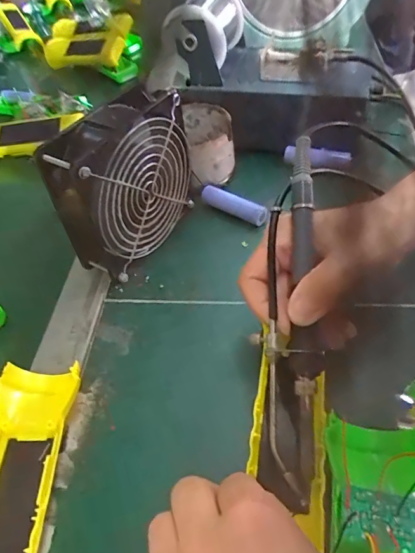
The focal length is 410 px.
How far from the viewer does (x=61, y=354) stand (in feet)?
1.002

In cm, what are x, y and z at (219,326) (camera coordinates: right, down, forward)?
(0.9, 3.8, 31.2)

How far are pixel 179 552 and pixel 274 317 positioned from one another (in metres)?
0.127

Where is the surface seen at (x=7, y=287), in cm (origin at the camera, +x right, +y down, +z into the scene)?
(-31.6, 1.8, 64.4)

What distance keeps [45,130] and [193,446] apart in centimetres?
39.5

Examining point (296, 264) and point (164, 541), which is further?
point (296, 264)

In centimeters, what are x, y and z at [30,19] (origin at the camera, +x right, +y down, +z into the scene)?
(-36.2, -52.7, 83.5)

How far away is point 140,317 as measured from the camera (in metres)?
0.321

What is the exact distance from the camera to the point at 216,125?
428 millimetres

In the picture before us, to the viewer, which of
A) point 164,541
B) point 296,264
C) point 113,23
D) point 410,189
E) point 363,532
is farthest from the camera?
point 113,23

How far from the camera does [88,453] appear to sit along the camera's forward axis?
25.7cm

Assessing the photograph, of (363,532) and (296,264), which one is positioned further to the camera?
(296,264)

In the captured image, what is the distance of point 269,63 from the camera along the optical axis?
0.420m

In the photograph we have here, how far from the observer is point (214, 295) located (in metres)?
0.333

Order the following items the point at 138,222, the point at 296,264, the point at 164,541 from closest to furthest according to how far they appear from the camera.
the point at 164,541, the point at 296,264, the point at 138,222

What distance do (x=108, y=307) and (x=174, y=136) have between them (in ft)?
0.481

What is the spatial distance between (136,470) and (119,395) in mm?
51

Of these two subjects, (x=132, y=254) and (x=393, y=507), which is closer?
(x=393, y=507)

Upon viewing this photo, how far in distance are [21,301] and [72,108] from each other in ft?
1.041

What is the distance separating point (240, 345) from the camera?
0.300 m

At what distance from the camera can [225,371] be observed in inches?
11.37

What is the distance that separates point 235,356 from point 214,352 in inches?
0.62

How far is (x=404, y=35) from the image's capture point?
1.833 m
